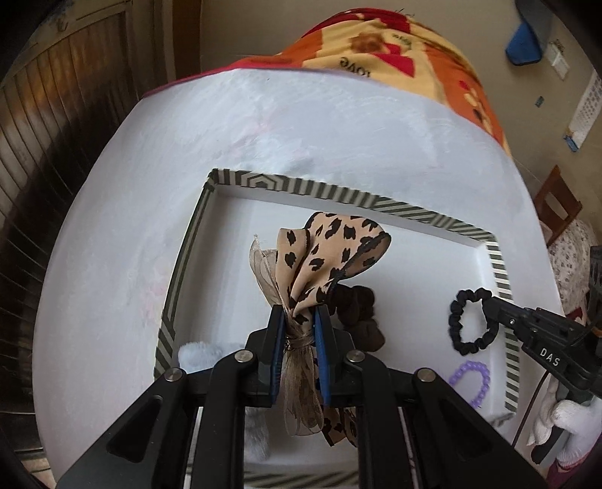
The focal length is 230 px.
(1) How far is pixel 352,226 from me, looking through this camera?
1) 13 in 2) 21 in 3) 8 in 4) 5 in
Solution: 4
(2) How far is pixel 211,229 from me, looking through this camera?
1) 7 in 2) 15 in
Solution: 1
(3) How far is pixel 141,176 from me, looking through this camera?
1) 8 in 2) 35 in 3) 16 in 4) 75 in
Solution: 1
